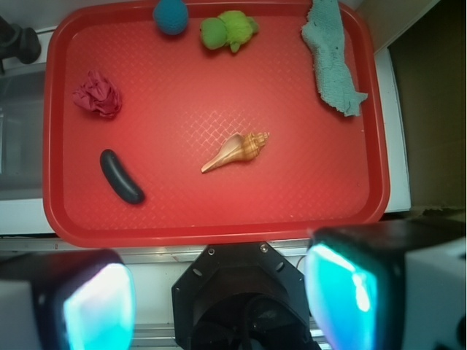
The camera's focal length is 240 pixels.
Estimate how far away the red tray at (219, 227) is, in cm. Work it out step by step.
Actual size ≈ 40.5 cm
Edge pixels: (44, 126), (380, 115)
Size in the image = √((380 − 44)² + (126 − 115)²) = 336 px
Depth = focal length × actual size / size in the image = 240 × 40.5 / 336 = 28.9 cm
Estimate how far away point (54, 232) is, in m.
0.283
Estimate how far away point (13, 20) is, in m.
0.276
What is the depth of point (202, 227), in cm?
28.2
